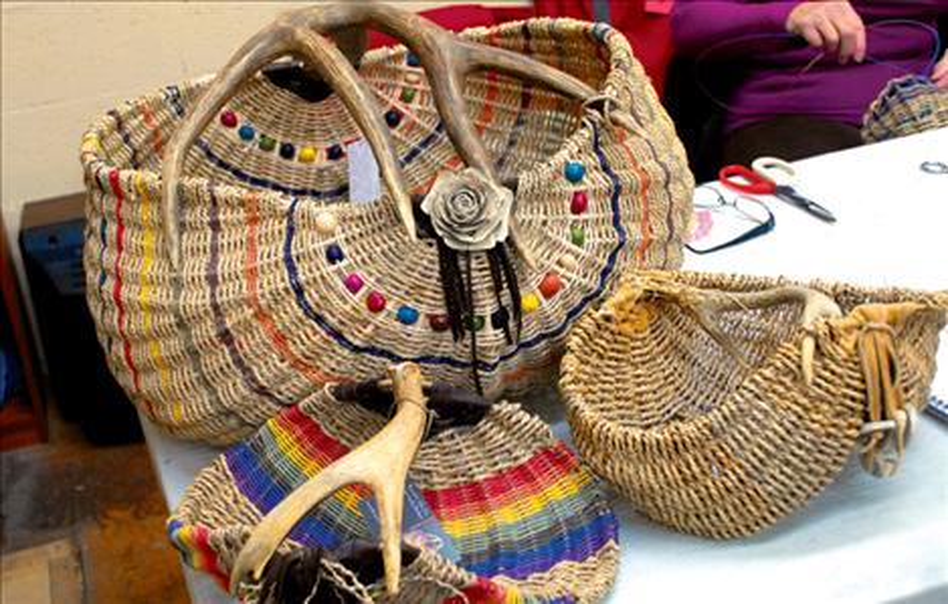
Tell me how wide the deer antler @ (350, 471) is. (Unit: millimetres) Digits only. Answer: 97
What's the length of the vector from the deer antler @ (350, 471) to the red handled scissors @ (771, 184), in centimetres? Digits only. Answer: 90.1
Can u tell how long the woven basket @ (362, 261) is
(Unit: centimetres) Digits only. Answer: 56.1
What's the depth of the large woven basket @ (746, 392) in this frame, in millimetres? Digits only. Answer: 1539
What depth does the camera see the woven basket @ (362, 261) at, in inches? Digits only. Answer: 65.0
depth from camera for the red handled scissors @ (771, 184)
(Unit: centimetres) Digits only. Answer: 222.0
